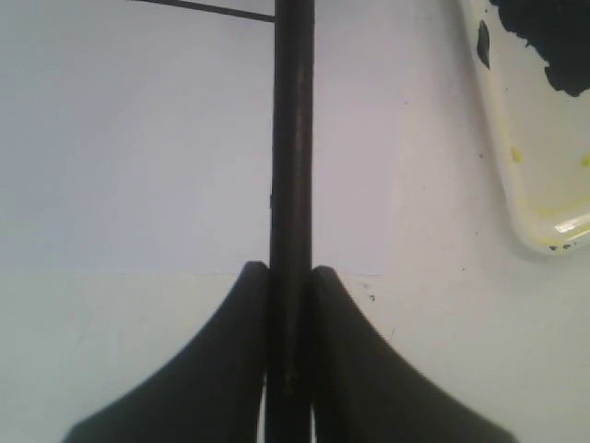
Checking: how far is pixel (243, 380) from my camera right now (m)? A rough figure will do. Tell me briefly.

Its depth is about 0.07 m.

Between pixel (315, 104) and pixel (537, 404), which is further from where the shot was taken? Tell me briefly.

It would be pixel (537, 404).

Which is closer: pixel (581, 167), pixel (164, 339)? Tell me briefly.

Pixel (164, 339) is nearer the lens.

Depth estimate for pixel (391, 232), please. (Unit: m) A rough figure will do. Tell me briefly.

Maybe 0.23 m.

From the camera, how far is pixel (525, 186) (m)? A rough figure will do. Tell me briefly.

Around 0.24 m.

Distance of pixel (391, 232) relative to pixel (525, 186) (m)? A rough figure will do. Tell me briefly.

Estimated: 0.08 m.

